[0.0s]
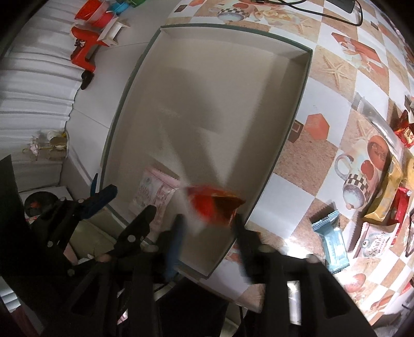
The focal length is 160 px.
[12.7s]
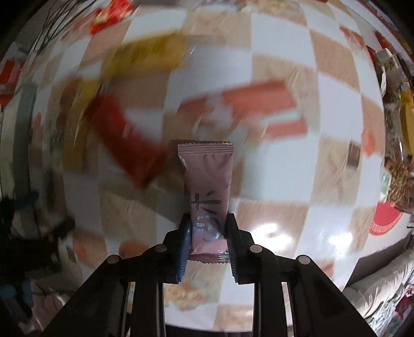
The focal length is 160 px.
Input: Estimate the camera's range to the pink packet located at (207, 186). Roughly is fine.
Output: 11 cm
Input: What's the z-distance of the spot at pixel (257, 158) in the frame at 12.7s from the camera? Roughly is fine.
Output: 12 cm
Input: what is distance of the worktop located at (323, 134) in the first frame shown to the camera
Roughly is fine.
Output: 14 cm
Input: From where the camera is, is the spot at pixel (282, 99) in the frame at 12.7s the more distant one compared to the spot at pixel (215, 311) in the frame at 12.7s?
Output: no
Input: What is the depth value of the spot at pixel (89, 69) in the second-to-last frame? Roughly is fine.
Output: 101 cm
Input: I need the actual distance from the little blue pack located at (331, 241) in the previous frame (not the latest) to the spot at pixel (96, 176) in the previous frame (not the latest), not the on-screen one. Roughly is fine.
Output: 144 cm
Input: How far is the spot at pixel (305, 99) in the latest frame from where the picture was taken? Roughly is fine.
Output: 11 cm
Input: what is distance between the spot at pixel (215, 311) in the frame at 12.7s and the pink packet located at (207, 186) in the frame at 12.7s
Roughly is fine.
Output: 16 cm
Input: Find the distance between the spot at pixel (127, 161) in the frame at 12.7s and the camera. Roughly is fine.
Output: 13 cm
